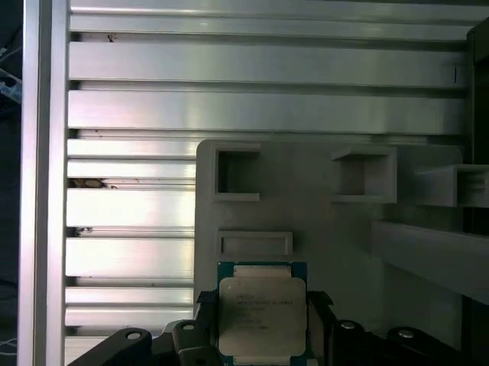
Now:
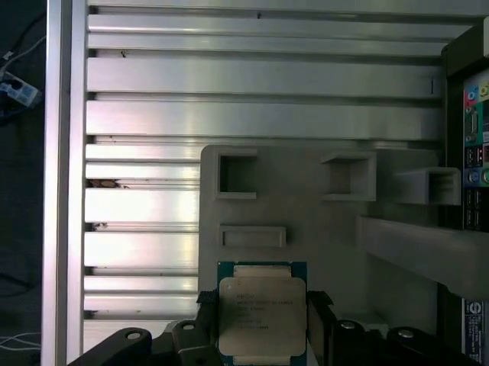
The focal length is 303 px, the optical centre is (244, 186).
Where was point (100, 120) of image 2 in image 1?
[84, 113]
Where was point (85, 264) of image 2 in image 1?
[67, 273]
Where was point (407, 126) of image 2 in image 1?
[428, 120]
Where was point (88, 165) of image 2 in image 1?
[70, 163]
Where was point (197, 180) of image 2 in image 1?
[193, 179]
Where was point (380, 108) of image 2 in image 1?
[398, 99]
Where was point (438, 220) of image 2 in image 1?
[464, 225]
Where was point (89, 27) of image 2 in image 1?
[71, 8]
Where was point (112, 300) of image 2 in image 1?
[98, 313]
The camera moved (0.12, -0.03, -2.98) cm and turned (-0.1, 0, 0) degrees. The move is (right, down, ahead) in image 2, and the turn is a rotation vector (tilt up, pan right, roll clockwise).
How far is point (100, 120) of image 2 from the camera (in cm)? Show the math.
Same point in image 1: (84, 113)
Lens distortion: small
With the camera's turn undone = (84, 113) rotated by (0.1, 0, 0) degrees = (84, 112)
Parallax in x = 84 − 100 = -16 px
Pixels from centre = 84 − 244 = -160 px
Depth = (focal length × move right − pixels from centre × move ahead) ÷ parallax = (303 × 0.12 − (-160) × (-2.98)) ÷ (-16) = (36.36 − 476.8) ÷ (-16) = -440.44 ÷ (-16) = 27.5 cm
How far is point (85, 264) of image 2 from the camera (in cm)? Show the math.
Same point in image 1: (67, 273)
Lens distortion: small
With the camera's turn undone = (67, 273) rotated by (0.1, 0, 0) degrees = (67, 272)
Parallax in x = 67 − 85 = -18 px
Pixels from centre = 67 − 244 = -177 px
Depth = (focal length × move right − pixels from centre × move ahead) ÷ parallax = (303 × 0.12 − (-177) × (-2.98)) ÷ (-18) = (36.36 − 527.46) ÷ (-18) = -491.1 ÷ (-18) = 27.3 cm
